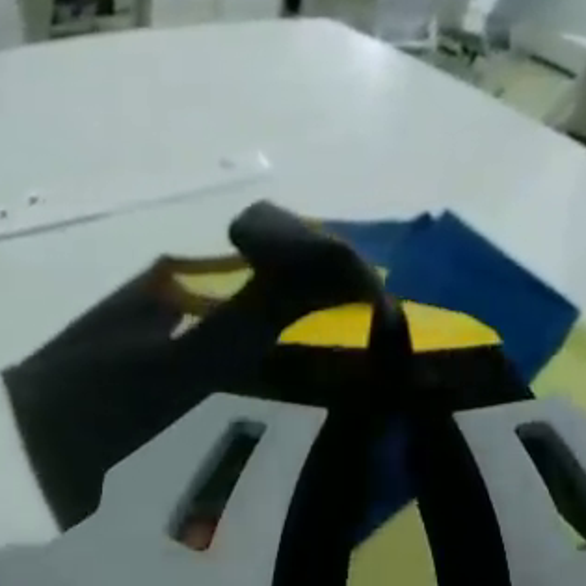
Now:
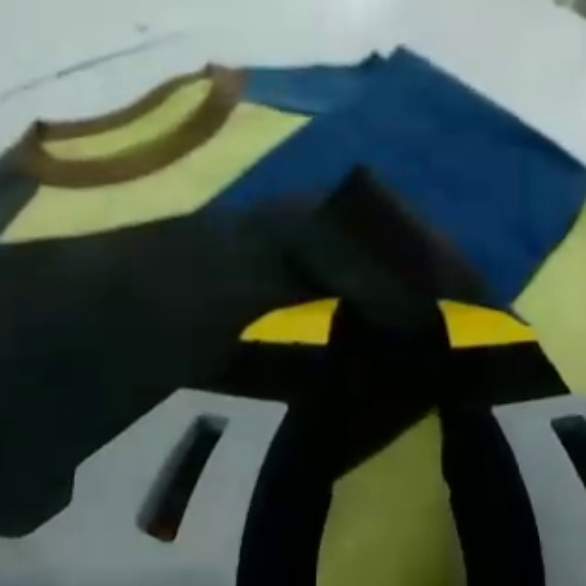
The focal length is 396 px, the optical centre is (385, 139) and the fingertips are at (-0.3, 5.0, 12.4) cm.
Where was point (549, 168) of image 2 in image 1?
[547, 308]
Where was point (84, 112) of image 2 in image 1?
[199, 250]
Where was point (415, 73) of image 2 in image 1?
[458, 234]
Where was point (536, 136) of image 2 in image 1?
[540, 286]
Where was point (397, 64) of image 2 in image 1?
[444, 226]
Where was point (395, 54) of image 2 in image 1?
[443, 217]
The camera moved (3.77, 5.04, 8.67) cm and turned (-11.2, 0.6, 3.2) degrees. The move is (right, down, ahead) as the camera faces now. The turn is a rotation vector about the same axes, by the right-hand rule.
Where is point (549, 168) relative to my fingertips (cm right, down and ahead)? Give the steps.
In image 1: (547, 308)
Lens distortion: too large to triangulate
Estimated depth ~ 18.5 cm
Right of the camera ~ 8.2 cm
Down from the camera ~ 1.5 cm
From the fingertips = (right, down, depth) - fingertips = (8.2, 1.5, 18.5) - (-0.3, 5.0, 12.4) = (8.5, -3.5, 6.1) cm
Between the fingers? no
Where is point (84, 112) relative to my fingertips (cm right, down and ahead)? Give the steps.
In image 1: (199, 250)
Lens distortion: too large to triangulate
Estimated depth ~ 18.2 cm
Right of the camera ~ -17.6 cm
Down from the camera ~ -1.6 cm
From the fingertips = (right, down, depth) - fingertips = (-17.6, -1.6, 18.2) - (-0.3, 5.0, 12.4) = (-17.3, -6.6, 5.8) cm
Between the fingers? no
